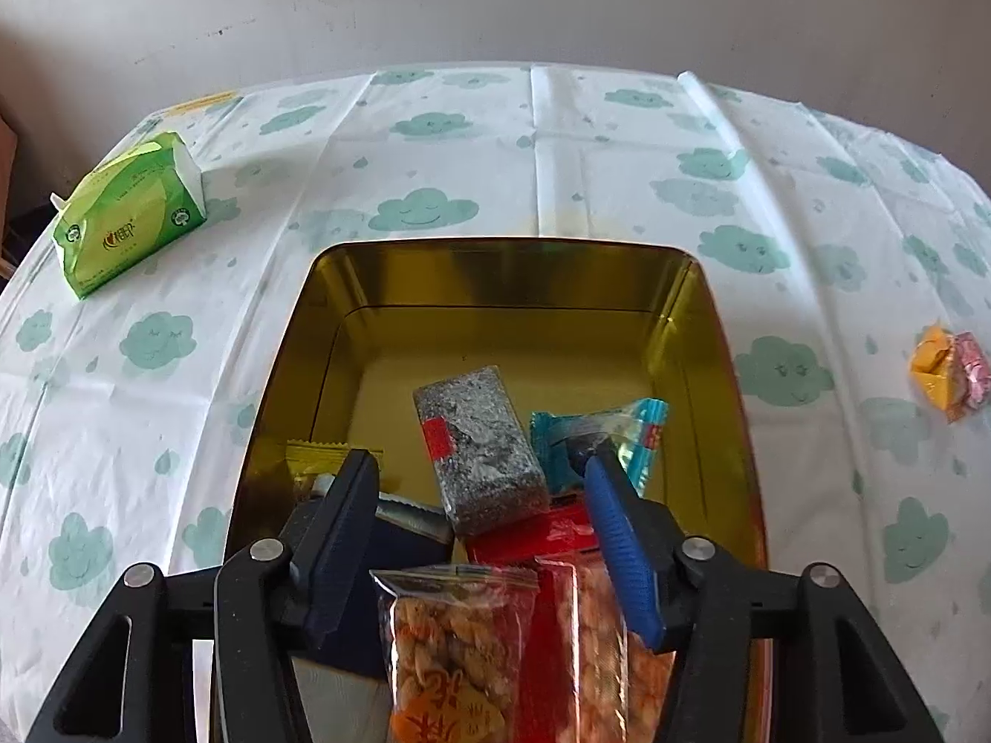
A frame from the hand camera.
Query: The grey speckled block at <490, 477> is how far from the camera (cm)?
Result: Depth: 15.1 cm.
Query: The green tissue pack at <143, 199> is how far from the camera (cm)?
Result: Depth: 25.9 cm.
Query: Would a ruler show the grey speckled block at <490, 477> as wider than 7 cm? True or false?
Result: False.
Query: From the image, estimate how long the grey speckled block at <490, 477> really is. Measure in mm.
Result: I'd guess 60 mm.
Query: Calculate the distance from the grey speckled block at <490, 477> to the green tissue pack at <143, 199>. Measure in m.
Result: Around 0.314 m, point to point.
